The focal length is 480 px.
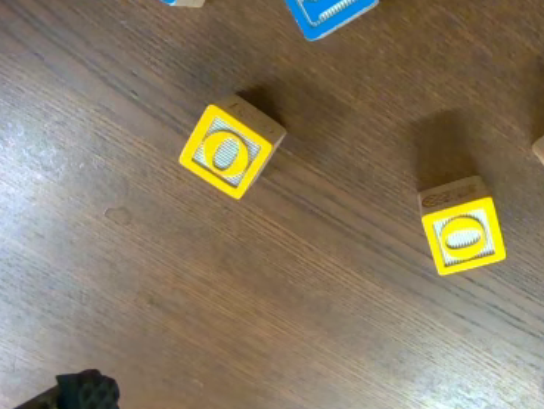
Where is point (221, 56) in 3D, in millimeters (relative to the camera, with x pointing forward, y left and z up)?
(221, 21, 65)

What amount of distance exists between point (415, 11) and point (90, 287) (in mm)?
222

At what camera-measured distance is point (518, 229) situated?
8.48 inches

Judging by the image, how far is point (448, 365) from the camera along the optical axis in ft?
0.824

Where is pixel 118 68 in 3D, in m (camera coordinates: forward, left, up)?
(0.235, 0.068, 0.062)

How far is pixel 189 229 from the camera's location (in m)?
0.257

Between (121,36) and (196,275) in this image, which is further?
(196,275)

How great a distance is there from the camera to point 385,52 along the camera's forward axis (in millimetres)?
203

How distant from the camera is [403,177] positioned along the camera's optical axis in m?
0.220

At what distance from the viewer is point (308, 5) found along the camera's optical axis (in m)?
0.176

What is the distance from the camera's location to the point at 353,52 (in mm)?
206

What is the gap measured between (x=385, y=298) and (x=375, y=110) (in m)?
0.099

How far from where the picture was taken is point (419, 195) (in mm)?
221

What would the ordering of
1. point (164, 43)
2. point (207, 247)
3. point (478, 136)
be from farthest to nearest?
1. point (207, 247)
2. point (164, 43)
3. point (478, 136)

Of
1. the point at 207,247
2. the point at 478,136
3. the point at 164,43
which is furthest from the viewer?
the point at 207,247

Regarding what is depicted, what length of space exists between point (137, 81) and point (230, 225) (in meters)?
0.079

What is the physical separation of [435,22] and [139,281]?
7.88 inches

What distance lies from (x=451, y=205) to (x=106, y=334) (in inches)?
8.40

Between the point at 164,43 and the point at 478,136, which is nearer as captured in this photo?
the point at 478,136

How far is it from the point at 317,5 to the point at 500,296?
0.164 meters

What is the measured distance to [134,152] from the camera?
0.248m

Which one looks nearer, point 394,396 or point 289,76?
point 289,76

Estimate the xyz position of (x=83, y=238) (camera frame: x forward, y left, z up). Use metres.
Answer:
(0.273, 0.099, -0.019)
